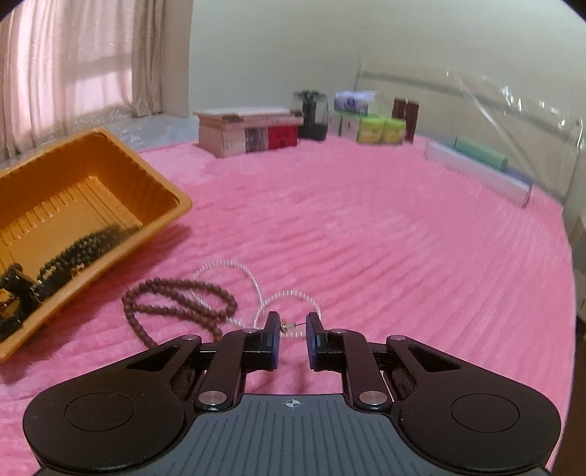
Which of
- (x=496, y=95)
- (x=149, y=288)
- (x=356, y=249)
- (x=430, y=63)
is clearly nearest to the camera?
(x=149, y=288)

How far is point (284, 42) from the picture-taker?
1272mm

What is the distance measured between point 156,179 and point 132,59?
194.2cm

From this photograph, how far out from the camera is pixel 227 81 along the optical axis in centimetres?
123.3

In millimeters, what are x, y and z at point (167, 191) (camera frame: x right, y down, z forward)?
(-146, -73, 289)

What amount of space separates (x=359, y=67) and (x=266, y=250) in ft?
6.79

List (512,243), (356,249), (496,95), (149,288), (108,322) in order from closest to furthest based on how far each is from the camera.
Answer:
(108,322)
(149,288)
(356,249)
(512,243)
(496,95)

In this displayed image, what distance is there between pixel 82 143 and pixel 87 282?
0.23m

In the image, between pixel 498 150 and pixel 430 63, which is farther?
pixel 430 63

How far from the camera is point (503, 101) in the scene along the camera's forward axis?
3.421ft

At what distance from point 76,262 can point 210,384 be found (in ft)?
0.87

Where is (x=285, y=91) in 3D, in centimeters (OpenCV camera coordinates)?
(-4.8, -99.8, 146.8)

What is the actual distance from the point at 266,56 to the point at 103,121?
4.145 feet

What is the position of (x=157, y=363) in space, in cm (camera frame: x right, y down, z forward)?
(-4.2, 3.3, 7.3)

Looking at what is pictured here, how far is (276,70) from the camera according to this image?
4.439ft

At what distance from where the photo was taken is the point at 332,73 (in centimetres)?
160.3

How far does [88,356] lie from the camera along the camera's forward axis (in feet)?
0.54

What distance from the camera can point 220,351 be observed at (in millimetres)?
80

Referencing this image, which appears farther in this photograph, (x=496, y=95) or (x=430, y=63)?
(x=430, y=63)

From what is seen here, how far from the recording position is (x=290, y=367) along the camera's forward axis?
19.1cm

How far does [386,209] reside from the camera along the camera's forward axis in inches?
16.72

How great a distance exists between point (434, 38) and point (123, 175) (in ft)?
6.48

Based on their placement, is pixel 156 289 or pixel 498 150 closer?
pixel 156 289
